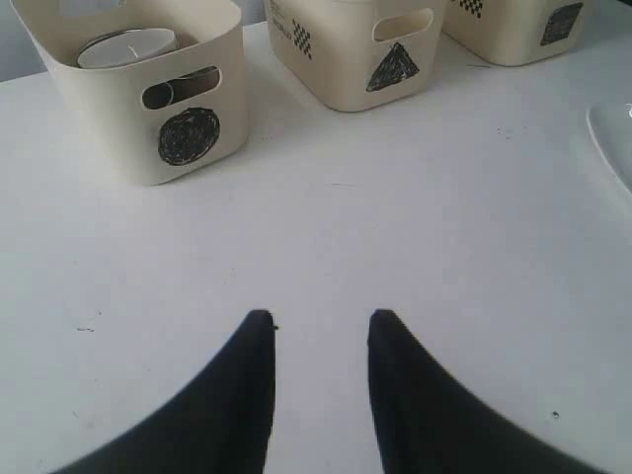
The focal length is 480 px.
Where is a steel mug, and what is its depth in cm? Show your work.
Location: (126, 46)
Opposite edges: (78, 59), (174, 36)
Apparent size = √((174 − 78)² + (59 − 36)²) = 99 px
Physical size ≈ 11.1 cm
Distance = focal length × physical size ÷ apparent size = 480 × 11.1 ÷ 99 = 53.8 cm
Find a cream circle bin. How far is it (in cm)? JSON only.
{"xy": [188, 138], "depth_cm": 48.6}
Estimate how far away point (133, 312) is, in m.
0.40
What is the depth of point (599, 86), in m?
0.64
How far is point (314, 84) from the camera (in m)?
0.61
